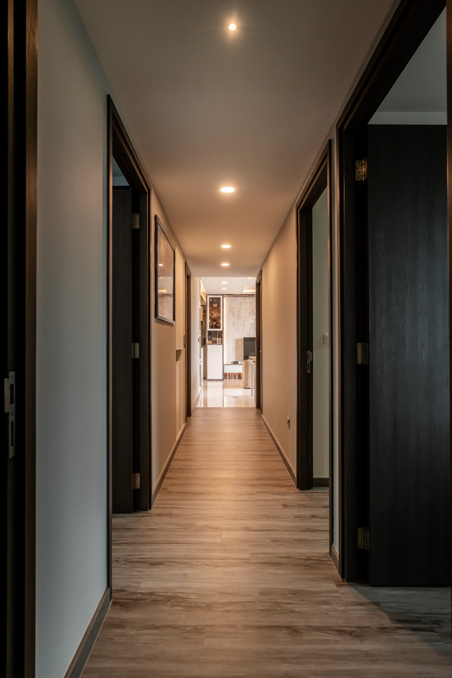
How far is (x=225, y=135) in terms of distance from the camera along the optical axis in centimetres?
248

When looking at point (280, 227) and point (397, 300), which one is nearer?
point (397, 300)

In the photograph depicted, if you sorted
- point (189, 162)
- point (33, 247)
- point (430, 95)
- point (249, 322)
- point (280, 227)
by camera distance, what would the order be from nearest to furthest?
point (33, 247) < point (430, 95) < point (189, 162) < point (280, 227) < point (249, 322)

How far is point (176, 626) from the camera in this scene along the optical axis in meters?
1.78

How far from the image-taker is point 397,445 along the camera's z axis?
211 cm

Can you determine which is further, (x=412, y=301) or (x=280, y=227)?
(x=280, y=227)

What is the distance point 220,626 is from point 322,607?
45 cm

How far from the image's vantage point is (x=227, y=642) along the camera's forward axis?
1.69 m

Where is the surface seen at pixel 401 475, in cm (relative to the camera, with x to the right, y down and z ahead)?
(82, 64, 211)

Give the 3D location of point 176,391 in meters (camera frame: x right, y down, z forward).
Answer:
(-0.55, 0.60, 5.09)

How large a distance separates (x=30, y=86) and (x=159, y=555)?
2200 mm

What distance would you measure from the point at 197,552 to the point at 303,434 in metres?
1.44

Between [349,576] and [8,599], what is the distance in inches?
64.8

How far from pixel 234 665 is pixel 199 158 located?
258cm

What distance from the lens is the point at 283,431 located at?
14.8ft

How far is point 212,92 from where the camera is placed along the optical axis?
2043 mm

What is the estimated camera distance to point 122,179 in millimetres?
3035

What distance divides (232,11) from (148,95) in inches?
25.4

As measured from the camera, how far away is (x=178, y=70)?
1875mm

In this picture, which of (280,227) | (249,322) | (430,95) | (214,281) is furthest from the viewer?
(249,322)

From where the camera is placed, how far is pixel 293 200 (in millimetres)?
3664

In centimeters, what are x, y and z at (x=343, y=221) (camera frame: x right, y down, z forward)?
(57, -57, 219)

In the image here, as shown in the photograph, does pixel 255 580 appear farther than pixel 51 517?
Yes
